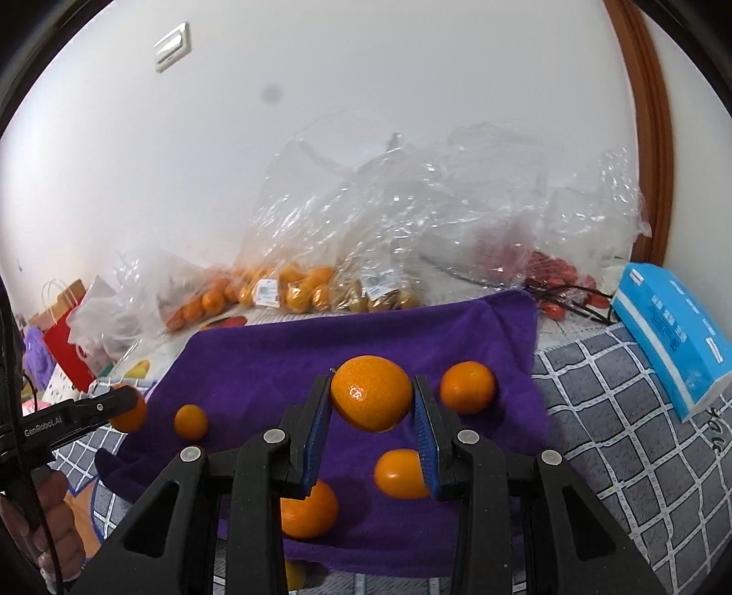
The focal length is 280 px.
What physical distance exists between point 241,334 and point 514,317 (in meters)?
0.28

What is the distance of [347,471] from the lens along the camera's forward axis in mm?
170

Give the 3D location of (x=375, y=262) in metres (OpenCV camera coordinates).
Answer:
(0.005, -0.056, 0.314)

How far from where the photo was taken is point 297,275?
1.186 feet

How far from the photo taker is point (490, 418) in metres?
0.18

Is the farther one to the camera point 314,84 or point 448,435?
point 314,84

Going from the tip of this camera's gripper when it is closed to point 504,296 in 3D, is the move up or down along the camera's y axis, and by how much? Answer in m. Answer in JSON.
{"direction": "up", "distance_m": 0.052}

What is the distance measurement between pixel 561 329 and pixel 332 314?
261 mm

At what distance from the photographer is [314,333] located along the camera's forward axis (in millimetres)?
275

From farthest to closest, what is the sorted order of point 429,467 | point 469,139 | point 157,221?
point 157,221 > point 469,139 > point 429,467

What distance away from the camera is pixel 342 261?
35.8 centimetres

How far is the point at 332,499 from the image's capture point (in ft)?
0.45

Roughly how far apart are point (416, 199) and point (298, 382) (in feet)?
0.71

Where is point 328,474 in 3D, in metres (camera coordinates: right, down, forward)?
(-0.029, 0.112, 0.169)

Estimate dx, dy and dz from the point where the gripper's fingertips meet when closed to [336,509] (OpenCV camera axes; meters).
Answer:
(-0.021, 0.078, 0.005)

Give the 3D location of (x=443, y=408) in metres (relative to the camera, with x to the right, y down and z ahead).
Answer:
(0.025, 0.033, 0.092)

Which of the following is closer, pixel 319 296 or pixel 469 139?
pixel 469 139

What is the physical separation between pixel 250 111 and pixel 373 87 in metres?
0.19

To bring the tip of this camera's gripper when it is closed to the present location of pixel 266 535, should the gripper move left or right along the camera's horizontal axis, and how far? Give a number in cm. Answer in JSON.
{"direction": "left", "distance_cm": 2.3}

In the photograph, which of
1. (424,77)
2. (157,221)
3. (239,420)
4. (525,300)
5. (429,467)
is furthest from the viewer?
(157,221)

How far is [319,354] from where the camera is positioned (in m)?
0.27

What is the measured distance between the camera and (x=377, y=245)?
309 millimetres

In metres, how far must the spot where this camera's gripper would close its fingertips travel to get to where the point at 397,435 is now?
0.08

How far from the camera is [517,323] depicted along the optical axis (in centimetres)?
24.2

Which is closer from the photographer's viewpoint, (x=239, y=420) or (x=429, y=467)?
(x=429, y=467)

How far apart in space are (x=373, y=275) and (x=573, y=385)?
0.24m

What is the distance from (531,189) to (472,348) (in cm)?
14.8
